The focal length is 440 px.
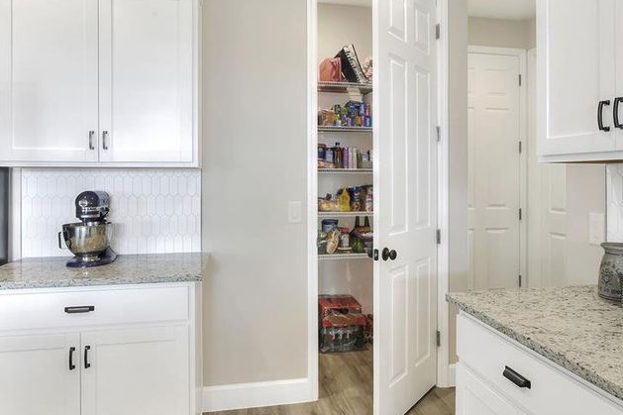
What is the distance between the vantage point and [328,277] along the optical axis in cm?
365

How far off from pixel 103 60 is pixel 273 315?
5.11 ft

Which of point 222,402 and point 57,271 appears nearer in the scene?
point 57,271

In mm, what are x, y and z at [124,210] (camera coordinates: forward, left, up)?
(2333, 995, -16)

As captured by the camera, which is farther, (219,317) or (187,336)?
(219,317)

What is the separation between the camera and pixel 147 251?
92.9 inches

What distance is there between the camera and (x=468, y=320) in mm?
1391

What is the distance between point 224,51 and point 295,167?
2.44ft

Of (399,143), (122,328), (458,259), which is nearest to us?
(122,328)

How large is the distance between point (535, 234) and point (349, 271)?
164cm

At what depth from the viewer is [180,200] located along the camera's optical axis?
2.37 m

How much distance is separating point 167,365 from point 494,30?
3609 mm

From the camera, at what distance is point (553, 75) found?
56.4 inches

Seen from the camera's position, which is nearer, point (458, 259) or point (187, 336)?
point (187, 336)

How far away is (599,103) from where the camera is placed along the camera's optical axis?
1.23 metres

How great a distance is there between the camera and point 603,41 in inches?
48.3

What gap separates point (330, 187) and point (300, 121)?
109 cm

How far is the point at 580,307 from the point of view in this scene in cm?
136

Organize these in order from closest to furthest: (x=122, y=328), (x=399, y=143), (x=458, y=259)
(x=122, y=328) → (x=399, y=143) → (x=458, y=259)

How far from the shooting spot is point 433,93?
255cm

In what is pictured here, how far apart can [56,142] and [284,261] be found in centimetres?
127

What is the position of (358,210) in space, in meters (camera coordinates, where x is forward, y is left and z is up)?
(3.29, -0.35, -0.02)

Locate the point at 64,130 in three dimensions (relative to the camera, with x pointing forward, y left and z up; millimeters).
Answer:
(2007, 1127, 353)
